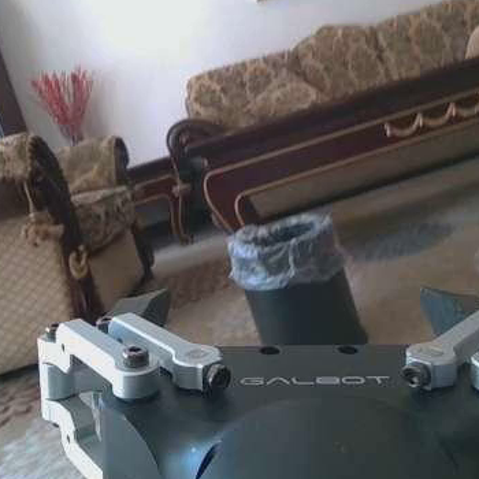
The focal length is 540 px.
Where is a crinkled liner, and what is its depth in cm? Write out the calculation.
Location: (289, 251)
Edges: (232, 261), (336, 244)
Size in the image = sqrt((336 - 232)^2 + (261 - 244)^2) = 105 px
Actual size ≈ 21.2 cm
Distance = focal length * actual size / size in the image = 540 * 21.2 / 105 = 109.0 cm
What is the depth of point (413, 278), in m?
1.418
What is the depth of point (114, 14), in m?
3.719
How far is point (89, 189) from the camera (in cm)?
221.4
